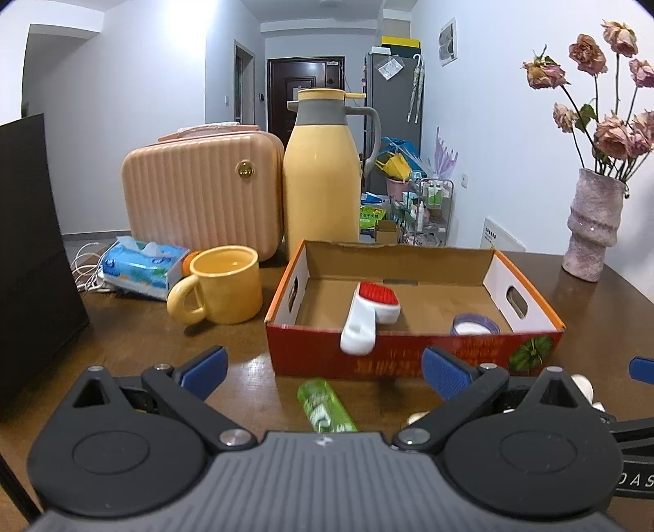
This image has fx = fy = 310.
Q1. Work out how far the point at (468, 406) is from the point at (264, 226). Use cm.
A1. ~47.2 cm.

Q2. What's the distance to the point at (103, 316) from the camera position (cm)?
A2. ~39.2 cm.

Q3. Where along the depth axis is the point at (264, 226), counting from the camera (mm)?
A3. ~505 mm.

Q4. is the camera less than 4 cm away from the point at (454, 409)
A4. No.

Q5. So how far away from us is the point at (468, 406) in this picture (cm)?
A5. ~6.8 cm.

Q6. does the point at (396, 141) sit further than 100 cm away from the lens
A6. Yes.

